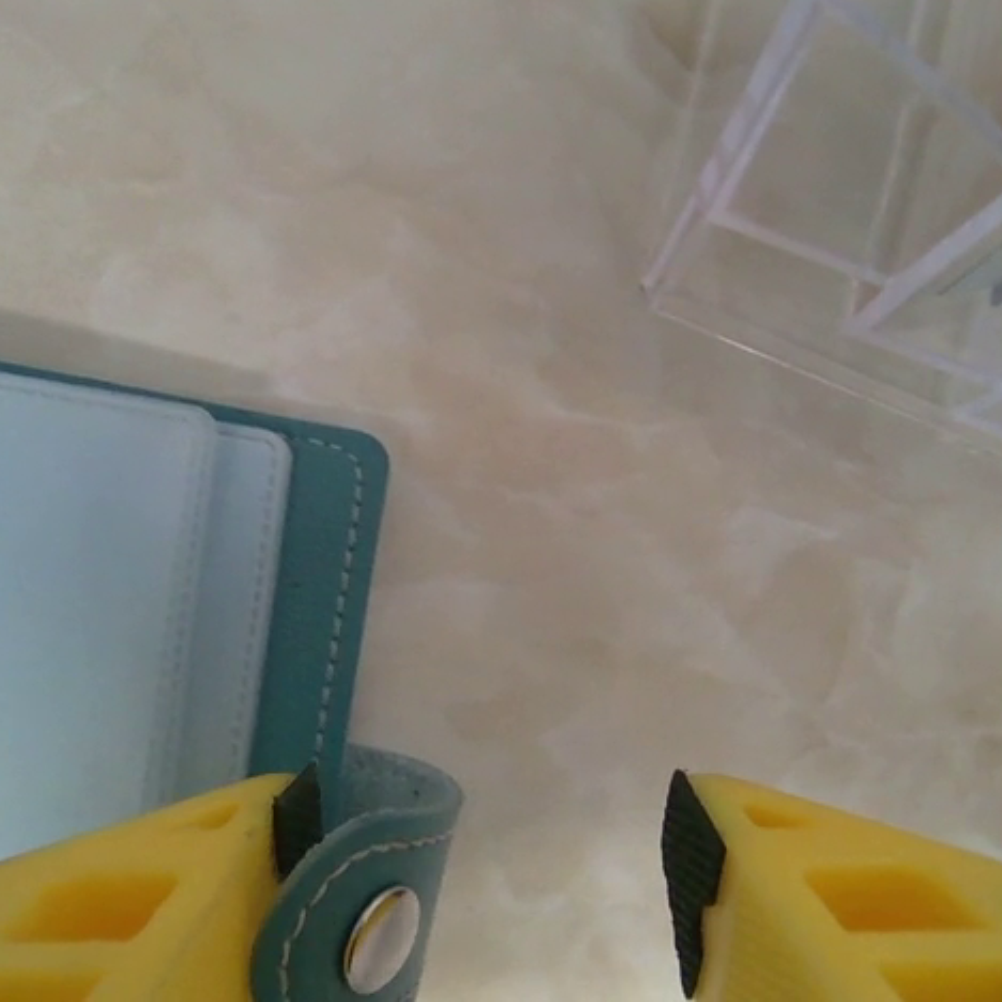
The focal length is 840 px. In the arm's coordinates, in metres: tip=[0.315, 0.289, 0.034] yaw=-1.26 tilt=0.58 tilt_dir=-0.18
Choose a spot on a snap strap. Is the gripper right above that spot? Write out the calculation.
Snap strap: pixel (362, 896)
Where the gripper would land: (437, 759)
Offset right in the image: about -0.016 m
Offset up in the image: about -0.003 m
Image right, in the arm's axes = (cos(yaw), sin(yaw)) = (cos(-1.26), sin(-1.26)) = (0.306, -0.952)
Image up, in the arm's axes = (-sin(yaw), cos(yaw)) = (0.952, 0.306)
Move = offset right * image right + offset up * image up = -0.016 * (0.306, -0.952) + (-0.003) * (0.952, 0.306) = (-0.008, 0.014) m
New position = tip + move = (0.315, 0.289) + (-0.008, 0.014) = (0.307, 0.303) m
Length of the move = sqrt((-0.008)^2 + 0.014^2) = 0.016 m
Lined up (within 0.02 m)? 0.016 < 0.02, so yes
